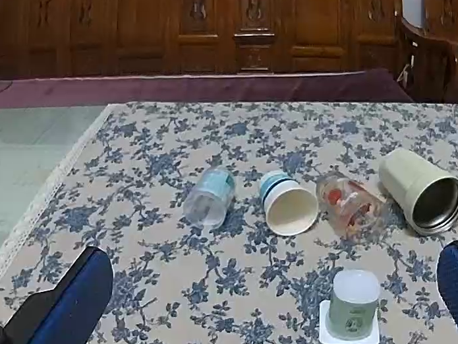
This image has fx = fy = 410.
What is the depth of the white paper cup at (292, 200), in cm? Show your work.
True span ~ 7.1 cm
Edge pixels: (263, 208), (315, 195)
Span in pixels = sqrt((315 - 263)**2 + (208 - 195)**2) = 54 px
Distance = focal length * true span / span in pixels = 410 * 7.1 / 54 = 53.9 cm
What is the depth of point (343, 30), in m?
1.566
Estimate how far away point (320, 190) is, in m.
0.572
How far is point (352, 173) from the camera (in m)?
0.684
